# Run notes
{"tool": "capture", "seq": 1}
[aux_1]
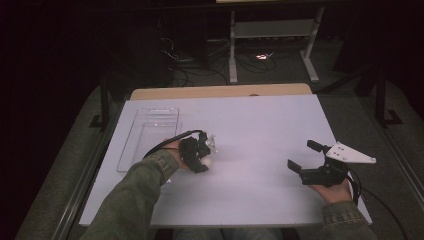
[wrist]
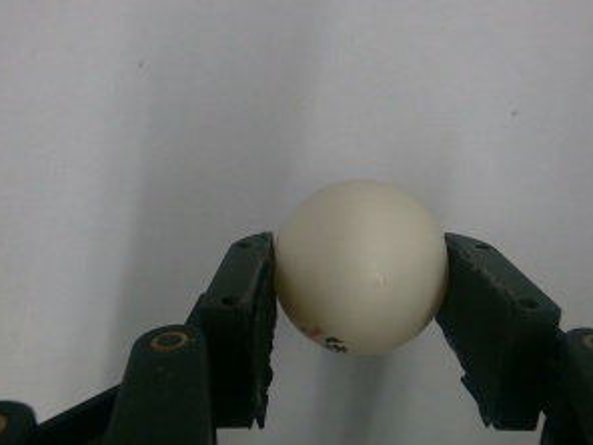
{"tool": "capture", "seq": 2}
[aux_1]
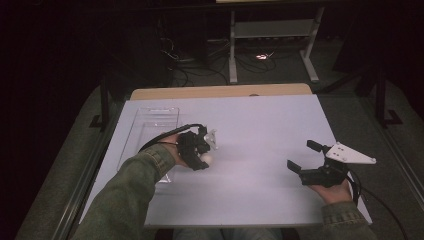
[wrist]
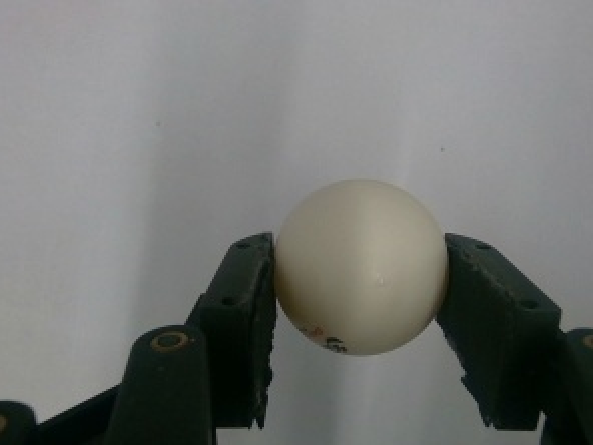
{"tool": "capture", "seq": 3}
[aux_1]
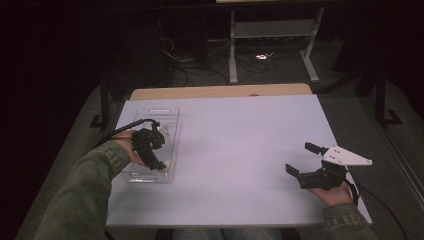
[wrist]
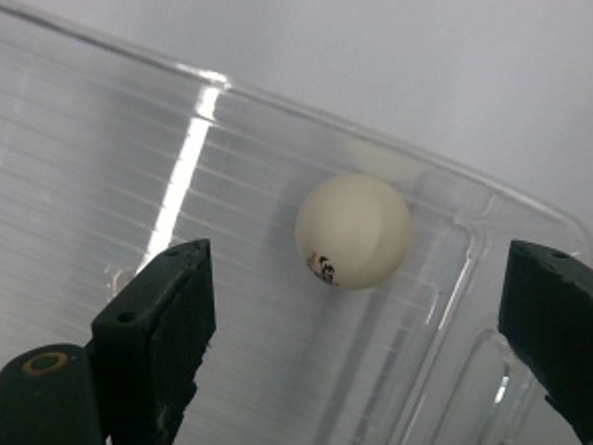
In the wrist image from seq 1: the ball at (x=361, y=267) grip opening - 3 cm
